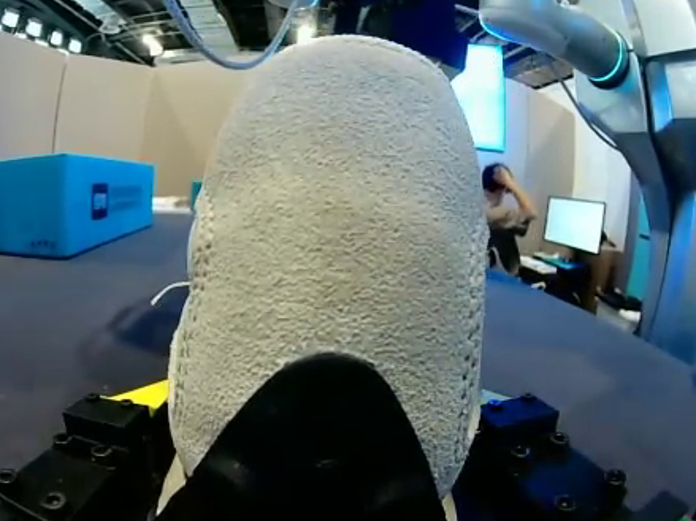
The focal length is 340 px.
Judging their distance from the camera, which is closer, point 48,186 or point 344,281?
point 344,281

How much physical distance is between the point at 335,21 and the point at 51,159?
1.279ft

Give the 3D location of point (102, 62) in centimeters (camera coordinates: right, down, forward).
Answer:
(-182.6, -152.3, 170.0)

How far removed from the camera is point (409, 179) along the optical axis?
0.212 ft

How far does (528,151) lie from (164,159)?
2.881 m

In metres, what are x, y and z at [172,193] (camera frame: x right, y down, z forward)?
(-1.355, -0.517, 2.308)

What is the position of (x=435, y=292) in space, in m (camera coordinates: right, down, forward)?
(0.017, 0.006, 0.064)

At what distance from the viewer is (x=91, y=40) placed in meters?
3.531

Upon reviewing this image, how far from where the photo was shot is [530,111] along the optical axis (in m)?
2.239

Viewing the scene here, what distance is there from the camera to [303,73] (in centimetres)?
6.3

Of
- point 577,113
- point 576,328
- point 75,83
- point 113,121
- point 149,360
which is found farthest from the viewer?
point 577,113

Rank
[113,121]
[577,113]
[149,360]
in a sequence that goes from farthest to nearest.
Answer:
[577,113] → [113,121] → [149,360]

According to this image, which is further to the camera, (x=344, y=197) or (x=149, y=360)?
(x=149, y=360)

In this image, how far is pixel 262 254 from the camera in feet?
0.202

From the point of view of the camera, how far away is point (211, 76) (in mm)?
2169

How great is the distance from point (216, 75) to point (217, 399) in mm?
2753

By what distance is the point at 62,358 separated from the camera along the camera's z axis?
0.137 m

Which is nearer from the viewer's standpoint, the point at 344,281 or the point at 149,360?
the point at 344,281

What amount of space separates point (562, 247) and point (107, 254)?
2830 mm

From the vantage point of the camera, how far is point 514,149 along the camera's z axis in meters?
2.247

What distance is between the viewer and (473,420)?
0.218 feet

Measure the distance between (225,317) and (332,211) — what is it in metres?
0.029
